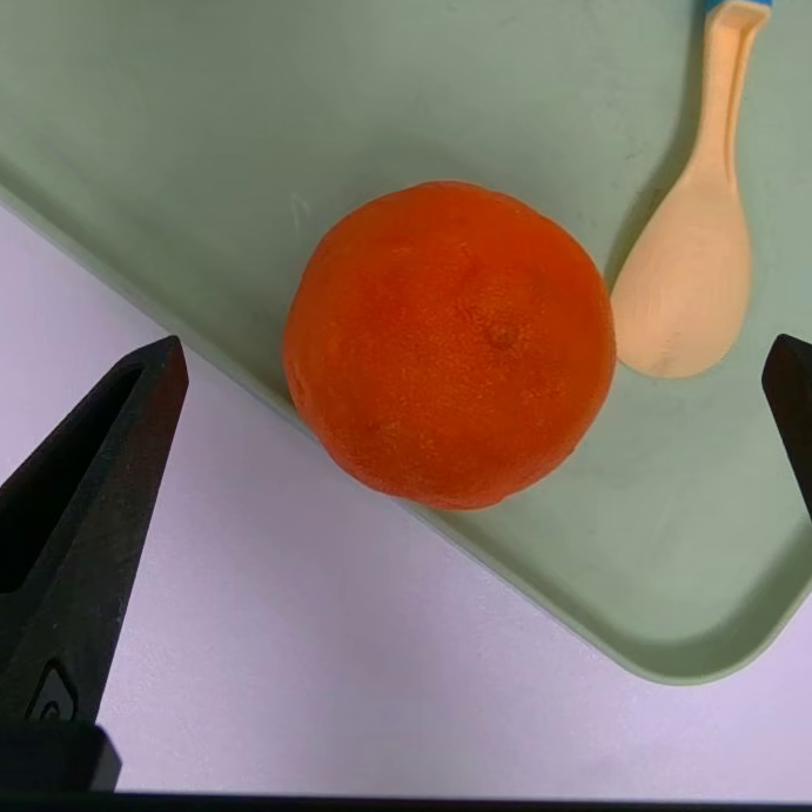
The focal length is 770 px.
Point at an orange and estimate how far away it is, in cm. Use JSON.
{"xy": [450, 331], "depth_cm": 14.2}
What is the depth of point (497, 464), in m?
0.15
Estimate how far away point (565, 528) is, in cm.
22.7
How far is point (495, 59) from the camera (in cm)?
21.4
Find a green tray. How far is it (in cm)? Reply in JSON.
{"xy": [183, 105], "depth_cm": 20.4}
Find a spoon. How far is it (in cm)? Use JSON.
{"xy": [679, 293], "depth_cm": 21.4}
